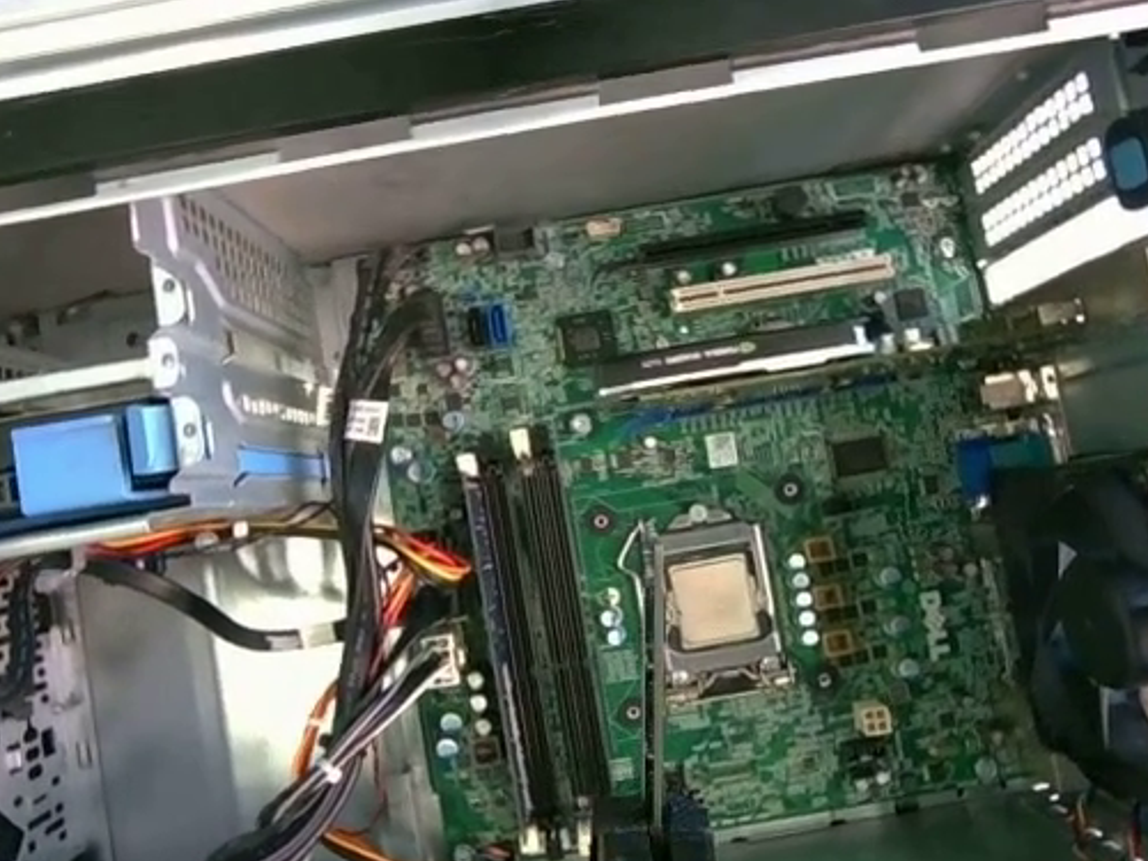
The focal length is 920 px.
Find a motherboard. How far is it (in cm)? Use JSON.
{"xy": [696, 423], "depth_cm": 35.6}
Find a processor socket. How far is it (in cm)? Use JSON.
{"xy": [722, 641], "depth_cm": 34.6}
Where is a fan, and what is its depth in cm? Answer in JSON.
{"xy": [1119, 623], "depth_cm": 24.2}
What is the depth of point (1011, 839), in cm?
31.6
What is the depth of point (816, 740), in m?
0.35
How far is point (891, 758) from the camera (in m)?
0.35
